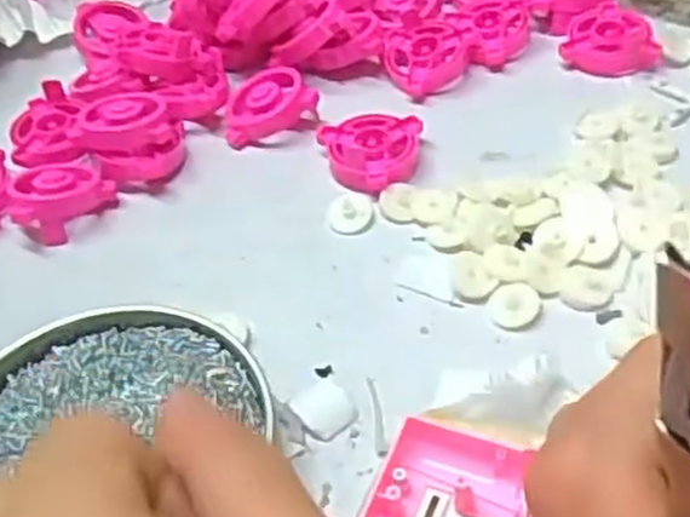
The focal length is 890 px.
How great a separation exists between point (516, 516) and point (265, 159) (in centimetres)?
26.4

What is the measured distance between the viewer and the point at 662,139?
1.521 feet

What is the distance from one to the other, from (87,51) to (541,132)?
284mm

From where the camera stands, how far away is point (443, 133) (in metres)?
0.497

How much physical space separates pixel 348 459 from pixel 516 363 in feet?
0.270

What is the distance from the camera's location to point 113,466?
0.159 metres

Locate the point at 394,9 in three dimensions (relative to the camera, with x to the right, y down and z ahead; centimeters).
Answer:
(3.1, -15.6, 56.2)

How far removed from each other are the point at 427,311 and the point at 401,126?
0.392 ft

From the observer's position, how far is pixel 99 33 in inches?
22.20

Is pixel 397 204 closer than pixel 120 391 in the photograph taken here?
No

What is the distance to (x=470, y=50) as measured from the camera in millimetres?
529

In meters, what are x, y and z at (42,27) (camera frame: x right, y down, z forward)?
(-0.196, -0.150, 0.582)

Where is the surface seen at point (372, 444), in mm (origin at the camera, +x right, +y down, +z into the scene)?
(11, 76, 363)

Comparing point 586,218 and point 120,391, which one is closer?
point 120,391

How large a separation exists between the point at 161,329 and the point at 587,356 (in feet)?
0.607

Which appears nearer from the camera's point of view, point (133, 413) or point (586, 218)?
point (133, 413)

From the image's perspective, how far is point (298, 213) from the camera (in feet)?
1.515

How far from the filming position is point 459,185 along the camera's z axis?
46.4cm

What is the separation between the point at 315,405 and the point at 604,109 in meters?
0.237

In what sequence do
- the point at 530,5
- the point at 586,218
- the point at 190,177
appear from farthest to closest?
the point at 530,5, the point at 190,177, the point at 586,218

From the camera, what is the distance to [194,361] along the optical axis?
1.232ft

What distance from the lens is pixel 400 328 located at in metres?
0.406

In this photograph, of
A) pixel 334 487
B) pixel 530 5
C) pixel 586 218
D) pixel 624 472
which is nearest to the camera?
pixel 624 472
